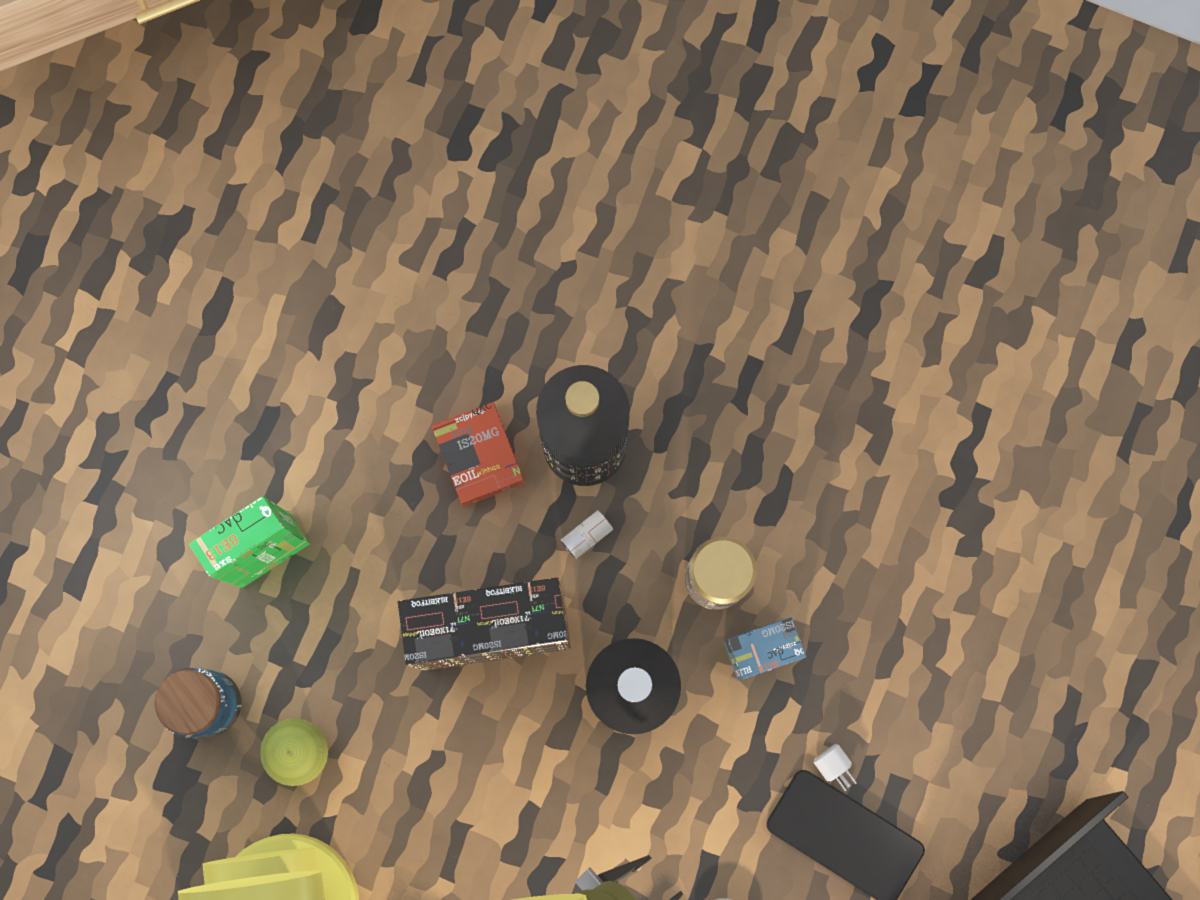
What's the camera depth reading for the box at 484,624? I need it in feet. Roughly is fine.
The depth is 6 feet.
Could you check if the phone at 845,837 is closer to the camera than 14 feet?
Yes
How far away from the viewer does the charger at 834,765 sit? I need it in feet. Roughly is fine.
Roughly 7 feet.
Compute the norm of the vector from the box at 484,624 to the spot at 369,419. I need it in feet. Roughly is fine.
They're about 1 foot apart.
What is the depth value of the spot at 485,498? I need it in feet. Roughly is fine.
I'd say 7 feet.
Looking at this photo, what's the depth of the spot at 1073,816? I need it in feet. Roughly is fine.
Maybe 6 feet.
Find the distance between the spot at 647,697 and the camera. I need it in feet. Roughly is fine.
That's 6 feet.
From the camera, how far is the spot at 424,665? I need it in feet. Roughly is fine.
Somewhere near 6 feet.
